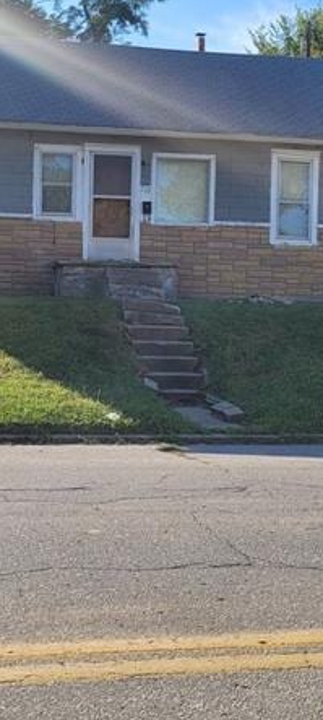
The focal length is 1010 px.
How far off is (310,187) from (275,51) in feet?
59.2

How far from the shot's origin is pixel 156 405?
11.9 metres

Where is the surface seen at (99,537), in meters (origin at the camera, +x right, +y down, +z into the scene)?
(-0.37, 1.06, 6.18)

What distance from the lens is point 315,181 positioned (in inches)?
720

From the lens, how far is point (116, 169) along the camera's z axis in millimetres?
17513

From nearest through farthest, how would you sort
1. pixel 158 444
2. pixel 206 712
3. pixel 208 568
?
pixel 206 712 < pixel 208 568 < pixel 158 444

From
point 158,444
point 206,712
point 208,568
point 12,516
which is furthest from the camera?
point 158,444

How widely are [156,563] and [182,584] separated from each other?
386 mm

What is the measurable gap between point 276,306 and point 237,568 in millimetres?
11669

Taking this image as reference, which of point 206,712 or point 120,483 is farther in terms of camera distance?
point 120,483

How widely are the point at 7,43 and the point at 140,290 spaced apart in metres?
7.43

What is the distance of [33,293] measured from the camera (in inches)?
664

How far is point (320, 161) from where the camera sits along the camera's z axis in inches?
720

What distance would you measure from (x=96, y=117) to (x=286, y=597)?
1321 centimetres

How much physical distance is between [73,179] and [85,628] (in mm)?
13517

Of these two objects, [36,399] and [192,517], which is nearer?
[192,517]

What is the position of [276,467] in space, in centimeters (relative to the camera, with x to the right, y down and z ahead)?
(104, 97, 931)

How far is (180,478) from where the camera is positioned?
27.7 ft

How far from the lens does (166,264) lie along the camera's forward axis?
1711cm

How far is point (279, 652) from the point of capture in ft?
14.2

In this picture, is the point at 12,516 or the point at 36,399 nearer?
the point at 12,516

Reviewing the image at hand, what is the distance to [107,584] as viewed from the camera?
17.1ft

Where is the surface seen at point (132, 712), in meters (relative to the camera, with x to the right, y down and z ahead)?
(-0.11, 1.25, 3.69)
